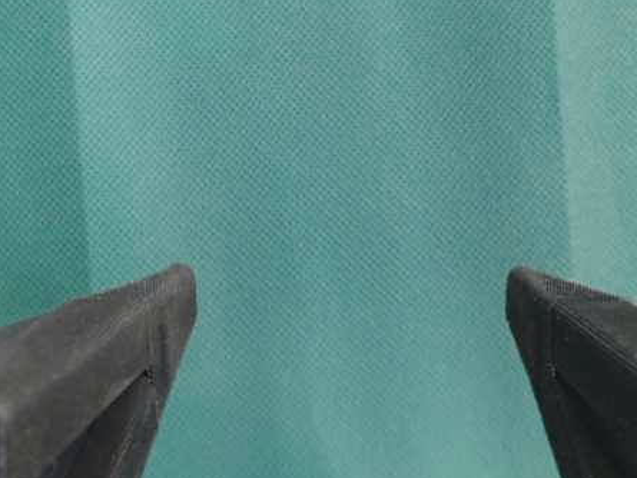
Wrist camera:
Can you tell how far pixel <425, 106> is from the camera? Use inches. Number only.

8.7

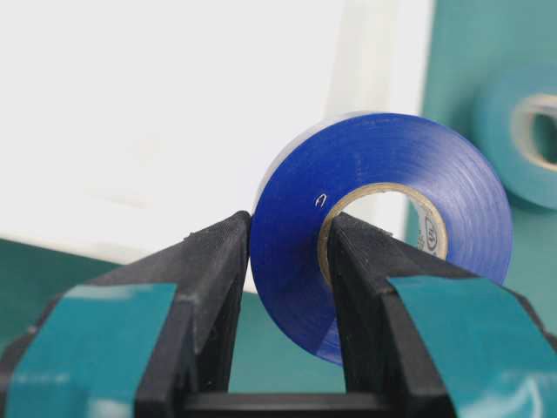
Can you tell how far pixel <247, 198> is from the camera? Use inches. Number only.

10.7

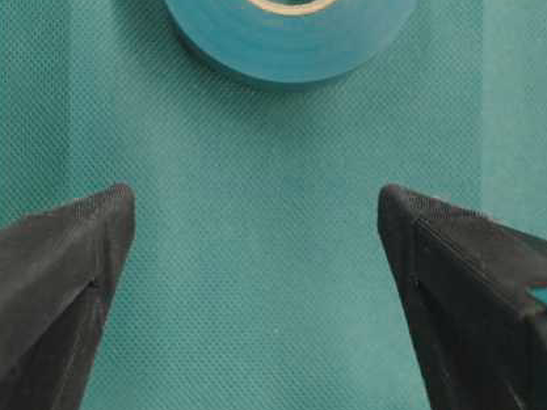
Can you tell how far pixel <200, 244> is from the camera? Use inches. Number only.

9.1

